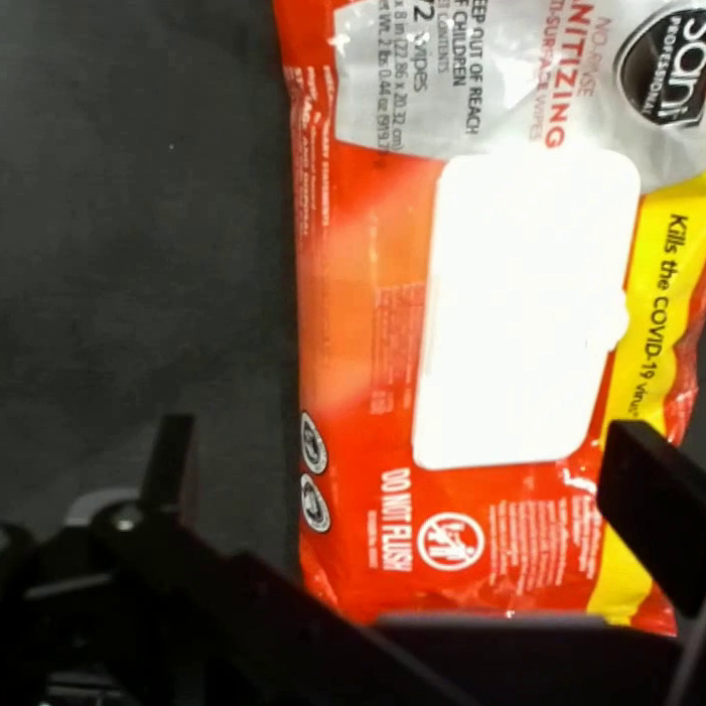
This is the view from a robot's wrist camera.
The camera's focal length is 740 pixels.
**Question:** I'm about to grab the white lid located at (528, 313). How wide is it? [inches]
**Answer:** 2.6 in wide.

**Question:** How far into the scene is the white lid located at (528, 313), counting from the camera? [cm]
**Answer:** Estimated at 23.3 cm.

